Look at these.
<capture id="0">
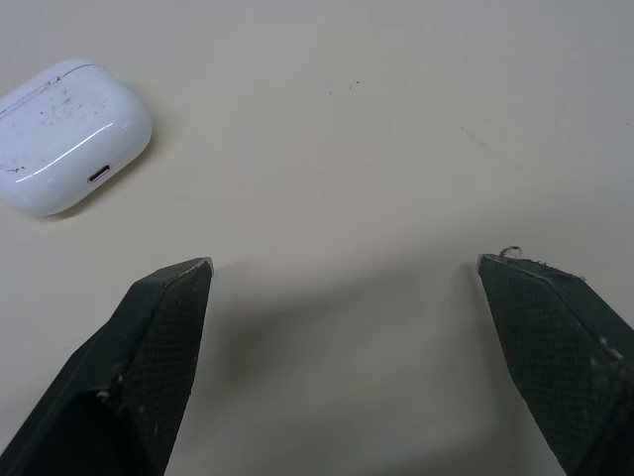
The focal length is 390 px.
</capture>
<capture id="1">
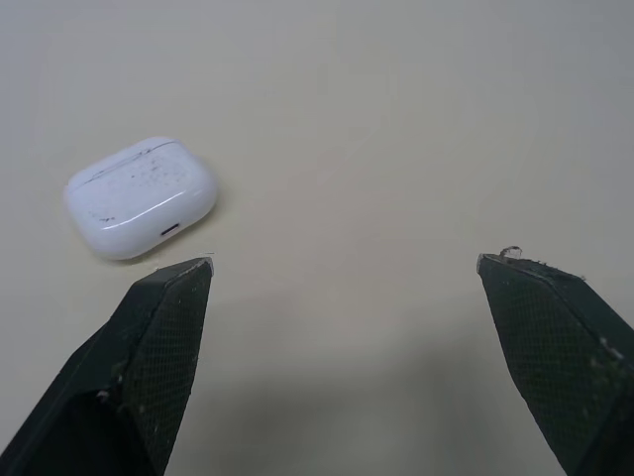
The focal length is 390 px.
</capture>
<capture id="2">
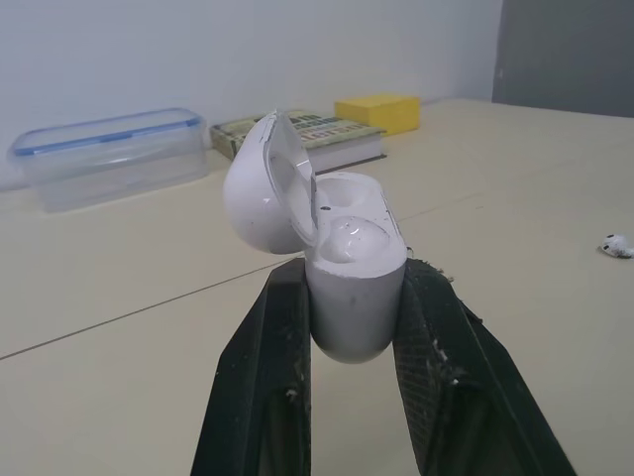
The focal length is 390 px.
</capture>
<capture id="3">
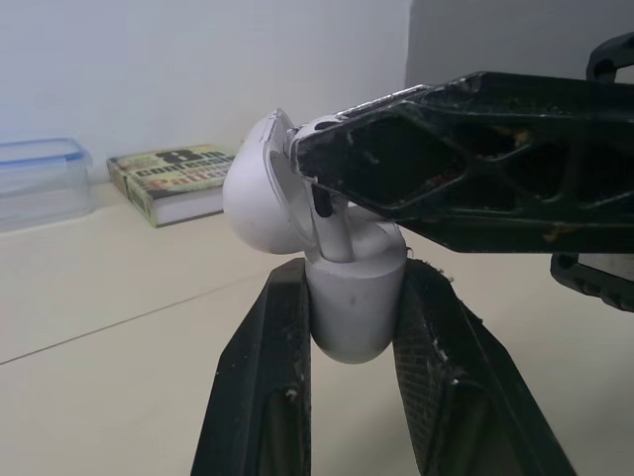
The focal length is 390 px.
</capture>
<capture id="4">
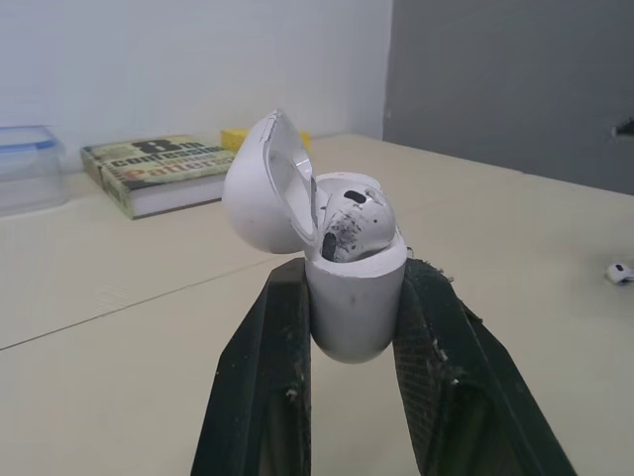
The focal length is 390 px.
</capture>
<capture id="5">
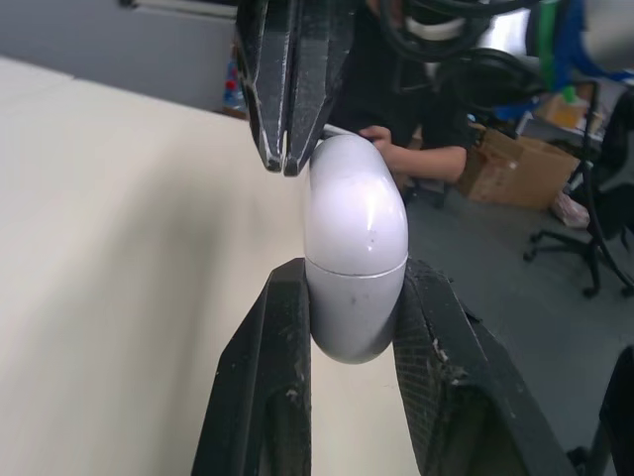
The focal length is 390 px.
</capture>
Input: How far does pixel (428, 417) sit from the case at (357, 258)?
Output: 2.9 cm
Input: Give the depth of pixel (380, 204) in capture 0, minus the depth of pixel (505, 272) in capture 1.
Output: 3.0 cm
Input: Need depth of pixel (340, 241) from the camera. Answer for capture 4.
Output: 7.4 cm
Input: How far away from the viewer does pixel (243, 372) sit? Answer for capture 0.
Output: 9.7 cm
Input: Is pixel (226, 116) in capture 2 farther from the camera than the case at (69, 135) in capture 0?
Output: yes
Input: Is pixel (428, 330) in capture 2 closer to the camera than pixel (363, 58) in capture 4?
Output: yes
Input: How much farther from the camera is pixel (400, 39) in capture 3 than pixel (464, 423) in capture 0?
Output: 76.7 cm
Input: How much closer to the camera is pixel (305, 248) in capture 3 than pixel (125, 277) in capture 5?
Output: 15.2 cm
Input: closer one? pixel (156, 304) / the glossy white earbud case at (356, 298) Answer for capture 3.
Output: the glossy white earbud case at (356, 298)
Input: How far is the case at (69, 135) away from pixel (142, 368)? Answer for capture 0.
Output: 8.3 cm
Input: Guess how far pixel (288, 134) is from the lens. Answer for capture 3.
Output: 7.1 cm
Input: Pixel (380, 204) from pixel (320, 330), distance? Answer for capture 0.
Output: 4.1 cm
